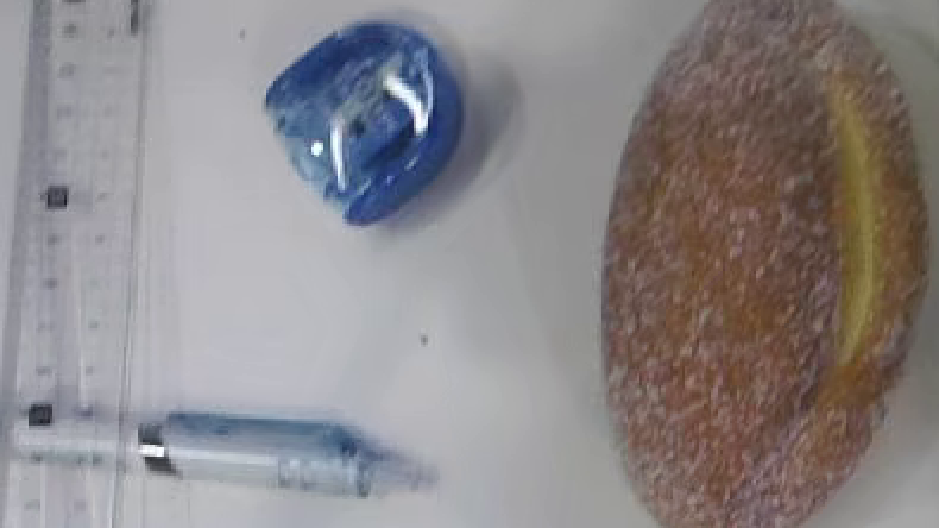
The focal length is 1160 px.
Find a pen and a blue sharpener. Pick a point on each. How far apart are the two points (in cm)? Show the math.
Pen: pixel (141, 445), depth: about 26.8 cm
Blue sharpener: pixel (369, 117), depth: about 25.6 cm
Offset in the image plane: about 9.0 cm
Depth offset = 26.8 - 25.6 = 1.2 cm
Straight-line distance = sqrt(offset in the image plane^2 + depth offset^2) = sqrt(9.0^2 + 1.2^2) = 9.1 cm
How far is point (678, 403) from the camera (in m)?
0.21
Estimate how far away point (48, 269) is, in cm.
27.6
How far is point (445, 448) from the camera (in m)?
0.27
